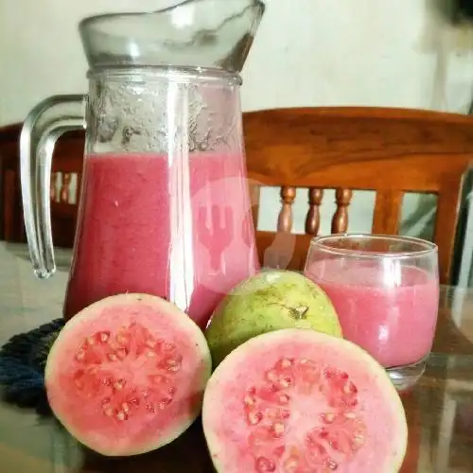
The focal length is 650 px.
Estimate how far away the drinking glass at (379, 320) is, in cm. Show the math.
Edge pixels: (398, 235), (398, 389)
True span ≈ 12.9 cm
Apparent span = 389 − 235 = 154 px
Distance = focal length × true span ÷ apparent span = 650 × 12.9 ÷ 154 = 54.4 cm
